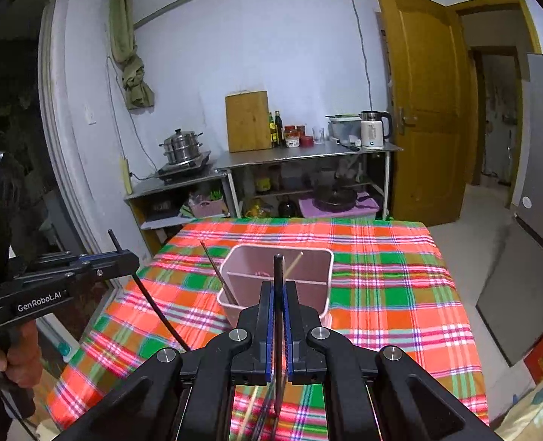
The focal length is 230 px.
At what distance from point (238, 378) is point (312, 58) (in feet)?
6.07

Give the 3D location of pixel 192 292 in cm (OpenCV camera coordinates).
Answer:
(-16.7, 15.1, 45.4)

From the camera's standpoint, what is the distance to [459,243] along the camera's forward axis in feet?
4.61

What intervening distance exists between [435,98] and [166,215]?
6.922ft

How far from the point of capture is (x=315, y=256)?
0.32 meters

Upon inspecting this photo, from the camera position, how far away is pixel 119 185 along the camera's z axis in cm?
127.3

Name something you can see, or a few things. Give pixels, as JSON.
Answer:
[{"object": "thin dark stick", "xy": [219, 273]}]

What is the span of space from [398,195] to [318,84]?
1.01 meters

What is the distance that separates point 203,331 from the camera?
0.37 meters

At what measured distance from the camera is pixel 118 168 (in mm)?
1256

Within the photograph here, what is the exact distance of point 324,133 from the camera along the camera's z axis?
5.418 feet

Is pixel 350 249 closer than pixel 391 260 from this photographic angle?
No

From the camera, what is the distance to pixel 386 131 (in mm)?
1246

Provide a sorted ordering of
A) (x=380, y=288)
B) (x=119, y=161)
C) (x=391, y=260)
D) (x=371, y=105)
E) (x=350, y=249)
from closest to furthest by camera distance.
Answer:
1. (x=380, y=288)
2. (x=391, y=260)
3. (x=350, y=249)
4. (x=119, y=161)
5. (x=371, y=105)

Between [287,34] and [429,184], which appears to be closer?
[287,34]

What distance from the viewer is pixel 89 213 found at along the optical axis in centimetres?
105.0

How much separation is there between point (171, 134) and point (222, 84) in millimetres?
553

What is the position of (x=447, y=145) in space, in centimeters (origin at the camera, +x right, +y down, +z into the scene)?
(135.4, -59.8, 133.9)
